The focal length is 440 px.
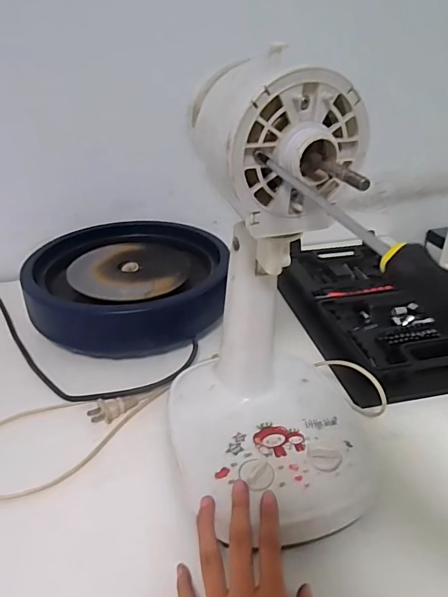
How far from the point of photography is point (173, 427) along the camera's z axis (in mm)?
442

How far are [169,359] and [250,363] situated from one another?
0.198 meters

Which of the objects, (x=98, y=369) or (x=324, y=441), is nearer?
(x=324, y=441)

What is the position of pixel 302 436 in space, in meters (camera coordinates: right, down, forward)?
(0.075, 0.131, 0.418)

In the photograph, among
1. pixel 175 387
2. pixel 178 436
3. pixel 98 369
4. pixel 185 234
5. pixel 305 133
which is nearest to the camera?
pixel 305 133

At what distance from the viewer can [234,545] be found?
32.4 centimetres

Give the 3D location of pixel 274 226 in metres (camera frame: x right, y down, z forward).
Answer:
(0.037, -0.052, 0.317)

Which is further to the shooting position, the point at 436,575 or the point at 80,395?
the point at 80,395

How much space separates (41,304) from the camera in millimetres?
579

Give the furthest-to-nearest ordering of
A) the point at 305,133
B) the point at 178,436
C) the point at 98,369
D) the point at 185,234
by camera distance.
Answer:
the point at 185,234
the point at 98,369
the point at 178,436
the point at 305,133

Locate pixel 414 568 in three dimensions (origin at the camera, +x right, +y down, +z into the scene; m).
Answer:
(0.161, 0.227, 0.369)

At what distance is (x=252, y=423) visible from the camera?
436 mm

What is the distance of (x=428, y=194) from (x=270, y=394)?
709 mm

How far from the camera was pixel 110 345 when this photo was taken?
0.576 m

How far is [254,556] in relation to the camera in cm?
32.5

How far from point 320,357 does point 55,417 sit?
0.339 m

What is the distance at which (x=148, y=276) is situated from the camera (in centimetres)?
64.9

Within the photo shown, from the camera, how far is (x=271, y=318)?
0.430 meters

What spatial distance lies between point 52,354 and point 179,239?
0.299 m

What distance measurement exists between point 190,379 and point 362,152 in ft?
0.969

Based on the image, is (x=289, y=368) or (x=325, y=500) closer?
(x=325, y=500)

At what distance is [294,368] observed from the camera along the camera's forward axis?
19.67 inches
